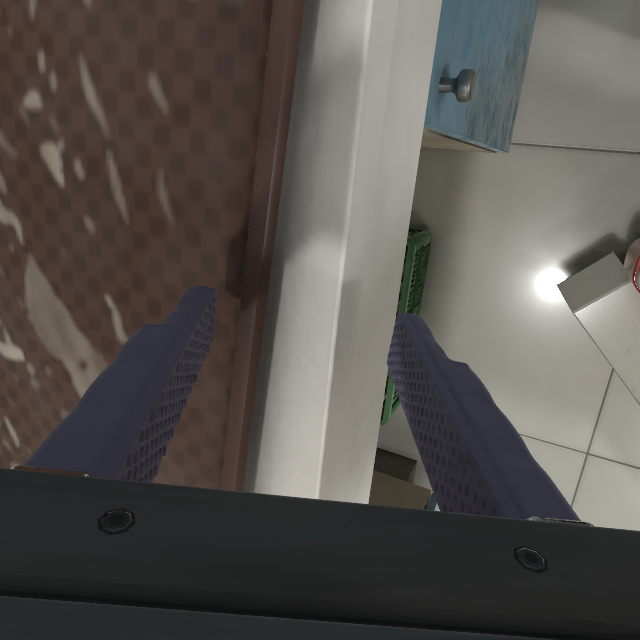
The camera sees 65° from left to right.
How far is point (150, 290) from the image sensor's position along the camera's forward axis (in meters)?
0.26

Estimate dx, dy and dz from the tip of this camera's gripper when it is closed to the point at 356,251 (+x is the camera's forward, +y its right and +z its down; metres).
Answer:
(0.011, 0.023, -0.033)

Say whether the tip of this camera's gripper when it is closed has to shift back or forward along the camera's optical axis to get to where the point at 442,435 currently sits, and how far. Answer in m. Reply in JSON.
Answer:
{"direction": "back", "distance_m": 0.073}

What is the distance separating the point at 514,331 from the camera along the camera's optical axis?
1061 millimetres

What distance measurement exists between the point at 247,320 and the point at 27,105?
0.17m

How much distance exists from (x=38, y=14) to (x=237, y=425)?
0.715ft

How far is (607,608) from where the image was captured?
0.07 metres

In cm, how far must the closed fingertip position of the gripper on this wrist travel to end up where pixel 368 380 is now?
8.9

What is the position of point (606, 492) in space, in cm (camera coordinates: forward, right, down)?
(106.6, 61.1, 36.8)

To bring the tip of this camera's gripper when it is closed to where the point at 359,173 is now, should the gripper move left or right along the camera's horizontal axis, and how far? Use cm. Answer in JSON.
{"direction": "right", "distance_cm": 2.3}

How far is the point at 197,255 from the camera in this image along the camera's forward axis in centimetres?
23.6

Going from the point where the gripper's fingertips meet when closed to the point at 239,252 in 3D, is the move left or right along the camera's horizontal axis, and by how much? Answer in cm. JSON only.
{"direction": "left", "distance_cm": 3.0}

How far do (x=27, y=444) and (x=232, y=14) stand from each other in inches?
11.71

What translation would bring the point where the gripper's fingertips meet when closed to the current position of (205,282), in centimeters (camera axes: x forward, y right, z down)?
(3.0, -4.8, -2.1)

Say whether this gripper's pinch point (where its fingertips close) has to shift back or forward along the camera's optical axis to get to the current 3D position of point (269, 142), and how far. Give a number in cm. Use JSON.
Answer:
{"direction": "back", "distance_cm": 2.3}

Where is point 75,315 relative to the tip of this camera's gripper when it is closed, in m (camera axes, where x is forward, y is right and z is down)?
(0.076, -0.132, -0.005)

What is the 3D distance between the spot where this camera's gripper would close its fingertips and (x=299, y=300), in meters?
0.02

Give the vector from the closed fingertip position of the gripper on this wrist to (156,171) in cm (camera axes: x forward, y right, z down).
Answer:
(2.6, -7.0, -7.2)

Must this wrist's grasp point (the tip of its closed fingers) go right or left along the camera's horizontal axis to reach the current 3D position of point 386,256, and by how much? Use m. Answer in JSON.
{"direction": "right", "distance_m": 0.042}

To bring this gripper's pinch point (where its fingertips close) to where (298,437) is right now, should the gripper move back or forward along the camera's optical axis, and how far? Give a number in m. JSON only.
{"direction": "forward", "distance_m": 0.034}
